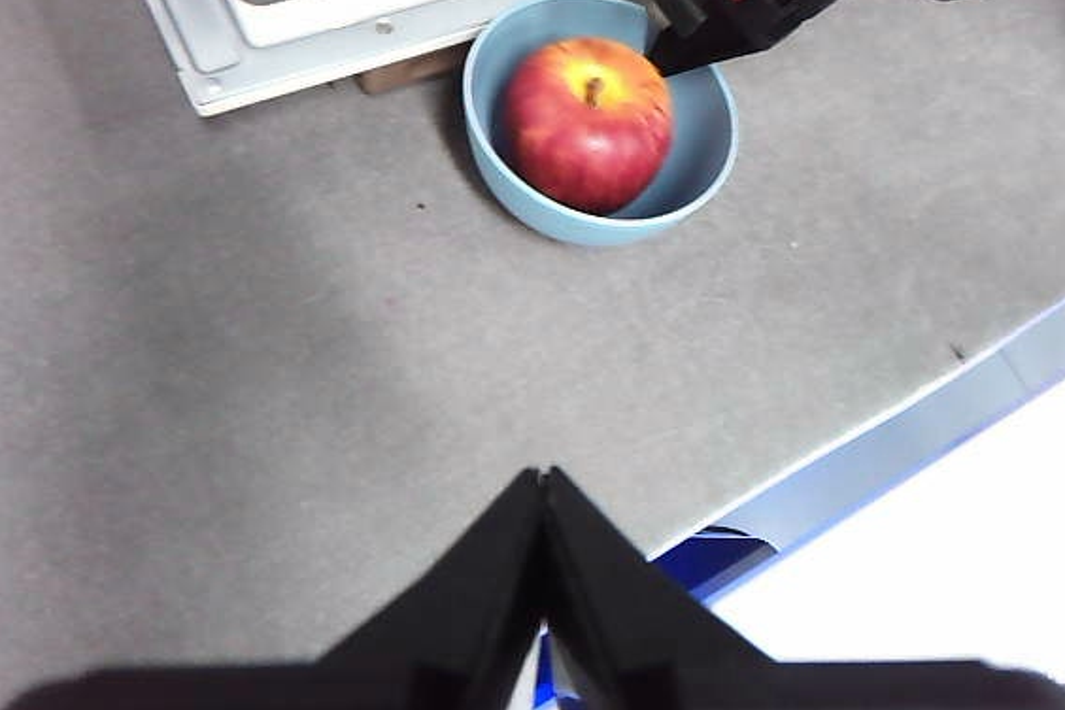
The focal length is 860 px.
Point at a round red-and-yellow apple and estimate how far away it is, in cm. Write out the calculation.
Pixel: (588, 121)
Edge pixels: (512, 76), (660, 164)
Span in the image = sqrt((660 - 512)^2 + (164 - 76)^2) = 172 px
Actual span: about 7.0 cm
Distance = focal length * actual span / span in the image = 860 * 7.0 / 172 = 35.0 cm
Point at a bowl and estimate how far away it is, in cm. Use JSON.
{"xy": [697, 169], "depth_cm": 37.5}
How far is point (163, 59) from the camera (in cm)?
38.3
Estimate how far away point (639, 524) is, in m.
0.361
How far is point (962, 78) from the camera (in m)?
0.484
